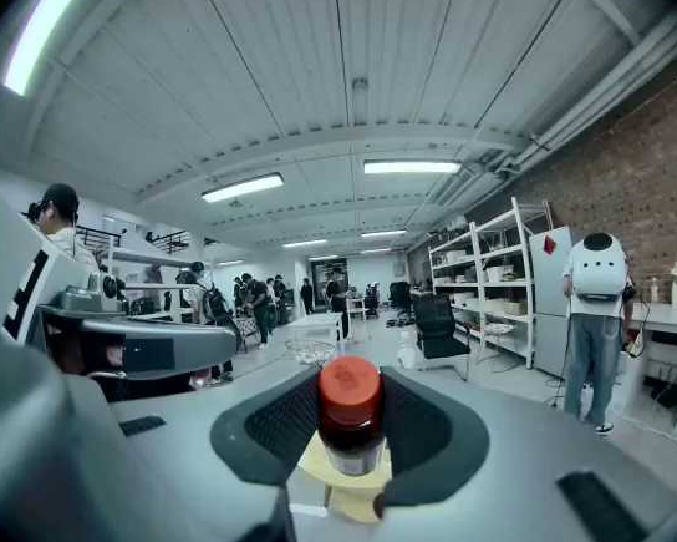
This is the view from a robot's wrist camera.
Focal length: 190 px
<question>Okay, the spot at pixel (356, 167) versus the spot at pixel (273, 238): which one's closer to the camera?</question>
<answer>the spot at pixel (356, 167)</answer>
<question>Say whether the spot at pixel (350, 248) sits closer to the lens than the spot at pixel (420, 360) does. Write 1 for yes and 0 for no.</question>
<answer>0</answer>
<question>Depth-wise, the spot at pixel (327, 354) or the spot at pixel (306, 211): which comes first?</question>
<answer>the spot at pixel (327, 354)</answer>
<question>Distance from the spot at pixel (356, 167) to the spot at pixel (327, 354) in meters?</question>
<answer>2.47 meters</answer>
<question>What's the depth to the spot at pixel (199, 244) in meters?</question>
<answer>3.51 meters</answer>
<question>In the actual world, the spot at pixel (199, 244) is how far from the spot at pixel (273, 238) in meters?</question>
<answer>2.02 meters</answer>
